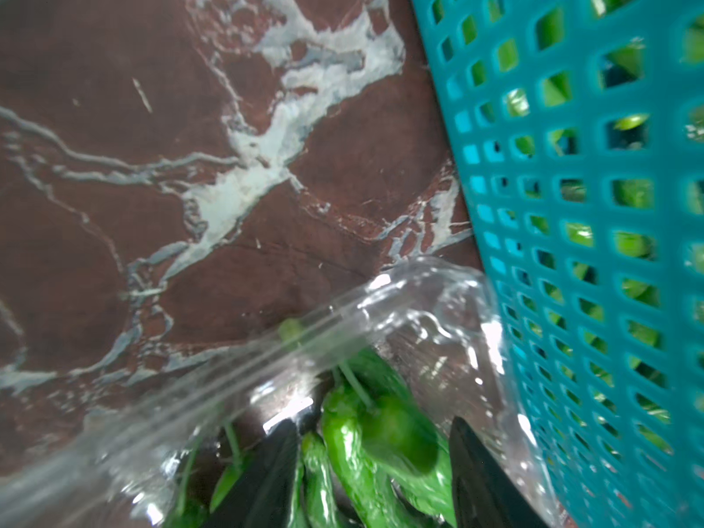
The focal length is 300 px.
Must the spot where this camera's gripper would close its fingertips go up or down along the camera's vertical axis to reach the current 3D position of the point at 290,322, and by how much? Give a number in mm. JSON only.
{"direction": "up", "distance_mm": 30}

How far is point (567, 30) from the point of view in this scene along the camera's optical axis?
0.180ft

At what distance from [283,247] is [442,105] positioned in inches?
3.07

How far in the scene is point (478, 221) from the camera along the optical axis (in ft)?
0.393

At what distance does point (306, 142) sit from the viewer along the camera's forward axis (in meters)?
0.104

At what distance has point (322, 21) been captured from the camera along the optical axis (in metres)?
0.099

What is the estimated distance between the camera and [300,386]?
0.384 feet

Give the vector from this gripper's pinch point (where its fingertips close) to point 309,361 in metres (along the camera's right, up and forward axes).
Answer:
(-0.023, 0.015, 0.022)

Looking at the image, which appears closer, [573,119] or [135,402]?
[573,119]

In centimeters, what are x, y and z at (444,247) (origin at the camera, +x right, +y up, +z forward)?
(4.1, 0.7, 12.9)

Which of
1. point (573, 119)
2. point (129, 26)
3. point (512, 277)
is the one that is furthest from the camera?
point (512, 277)

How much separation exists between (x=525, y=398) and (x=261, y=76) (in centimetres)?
17.9

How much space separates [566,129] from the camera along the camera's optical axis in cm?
6.5

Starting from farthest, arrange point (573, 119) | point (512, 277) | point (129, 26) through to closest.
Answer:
point (512, 277) → point (129, 26) → point (573, 119)

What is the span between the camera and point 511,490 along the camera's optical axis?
6.3 centimetres

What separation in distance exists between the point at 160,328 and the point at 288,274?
42mm

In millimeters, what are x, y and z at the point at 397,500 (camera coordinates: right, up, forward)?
(19, -93, 124)

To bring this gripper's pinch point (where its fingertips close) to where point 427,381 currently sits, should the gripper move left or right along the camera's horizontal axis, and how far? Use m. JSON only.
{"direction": "right", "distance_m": 0.029}

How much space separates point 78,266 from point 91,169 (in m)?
0.026

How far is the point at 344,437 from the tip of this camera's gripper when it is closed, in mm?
20

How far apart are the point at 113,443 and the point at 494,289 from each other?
0.151 metres

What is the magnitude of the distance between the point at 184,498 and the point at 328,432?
5.4cm

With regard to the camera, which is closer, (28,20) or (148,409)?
(28,20)

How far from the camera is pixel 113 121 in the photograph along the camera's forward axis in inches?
3.41

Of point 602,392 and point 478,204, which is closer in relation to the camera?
point 602,392

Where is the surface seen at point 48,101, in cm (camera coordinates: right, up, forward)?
(-7.9, 4.0, 8.2)

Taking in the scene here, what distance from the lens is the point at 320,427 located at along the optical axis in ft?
0.400
